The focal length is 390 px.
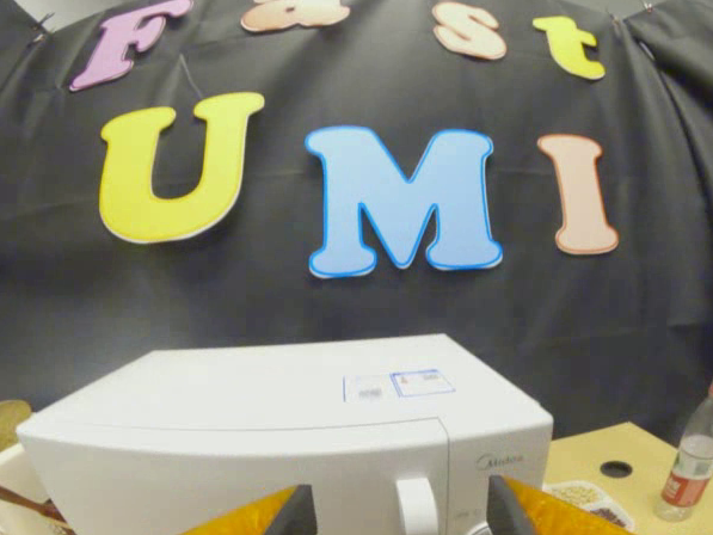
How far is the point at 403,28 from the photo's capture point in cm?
72.2

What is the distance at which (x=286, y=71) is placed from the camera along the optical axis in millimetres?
688

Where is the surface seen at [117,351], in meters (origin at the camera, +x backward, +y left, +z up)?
(-0.592, 0.448, -0.157)

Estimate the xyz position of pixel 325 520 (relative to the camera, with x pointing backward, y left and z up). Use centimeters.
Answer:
(-20.1, 2.6, -18.8)

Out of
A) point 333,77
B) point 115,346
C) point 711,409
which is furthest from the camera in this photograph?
point 333,77

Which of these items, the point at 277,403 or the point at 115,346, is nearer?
the point at 277,403

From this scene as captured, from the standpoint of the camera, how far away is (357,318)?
2.170 ft

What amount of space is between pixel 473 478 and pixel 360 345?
0.252 meters

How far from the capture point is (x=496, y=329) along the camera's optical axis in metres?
0.673

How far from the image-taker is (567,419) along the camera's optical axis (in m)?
0.657

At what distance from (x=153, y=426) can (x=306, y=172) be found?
0.546 metres

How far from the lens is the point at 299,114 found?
67.8 cm

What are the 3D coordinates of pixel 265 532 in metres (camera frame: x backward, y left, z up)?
(-0.096, 0.034, -0.098)

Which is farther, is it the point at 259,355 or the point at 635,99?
the point at 635,99

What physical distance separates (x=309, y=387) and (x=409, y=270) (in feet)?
1.328

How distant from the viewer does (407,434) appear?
0.692ft

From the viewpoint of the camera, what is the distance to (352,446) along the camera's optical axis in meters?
0.205

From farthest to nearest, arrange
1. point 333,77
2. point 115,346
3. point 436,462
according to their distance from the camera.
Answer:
point 333,77
point 115,346
point 436,462

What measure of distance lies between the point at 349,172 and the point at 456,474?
23.00 inches

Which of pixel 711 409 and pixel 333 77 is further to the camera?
pixel 333 77

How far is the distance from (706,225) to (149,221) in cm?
122.2

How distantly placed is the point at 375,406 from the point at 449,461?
6.8 cm

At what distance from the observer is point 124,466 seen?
19.9 cm
